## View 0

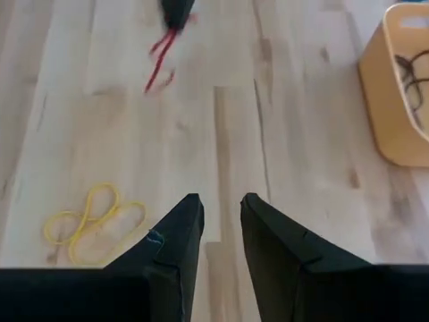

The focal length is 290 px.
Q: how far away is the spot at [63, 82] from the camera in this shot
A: 0.281m
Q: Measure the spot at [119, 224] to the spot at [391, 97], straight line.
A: 0.255m
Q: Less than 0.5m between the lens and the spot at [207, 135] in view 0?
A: Yes
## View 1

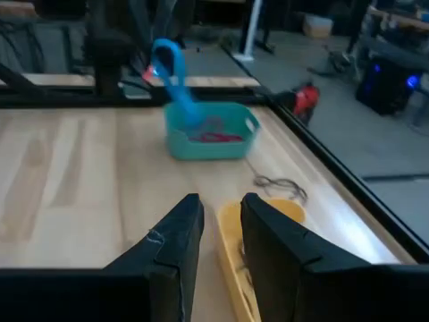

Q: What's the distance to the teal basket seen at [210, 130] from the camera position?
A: 0.548m
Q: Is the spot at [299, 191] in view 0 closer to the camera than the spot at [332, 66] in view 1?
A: Yes
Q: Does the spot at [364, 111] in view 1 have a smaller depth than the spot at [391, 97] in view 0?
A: No
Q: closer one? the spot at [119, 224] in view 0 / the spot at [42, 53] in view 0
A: The spot at [119, 224] in view 0
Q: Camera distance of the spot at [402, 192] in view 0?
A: 0.276m
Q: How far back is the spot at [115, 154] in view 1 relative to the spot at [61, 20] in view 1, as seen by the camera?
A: 0.225m
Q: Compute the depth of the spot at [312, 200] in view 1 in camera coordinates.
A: 0.438m
